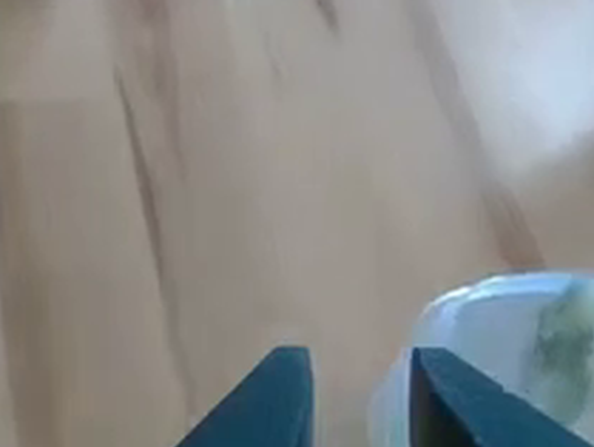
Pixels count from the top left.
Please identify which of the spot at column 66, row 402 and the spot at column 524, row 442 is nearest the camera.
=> the spot at column 524, row 442
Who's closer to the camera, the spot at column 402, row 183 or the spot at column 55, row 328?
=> the spot at column 55, row 328
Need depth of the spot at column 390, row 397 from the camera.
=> ~26.5 cm
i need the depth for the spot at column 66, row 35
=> ~28.8 cm
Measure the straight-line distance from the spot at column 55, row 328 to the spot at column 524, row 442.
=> ~18.1 cm
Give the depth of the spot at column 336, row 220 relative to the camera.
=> ~29.5 cm
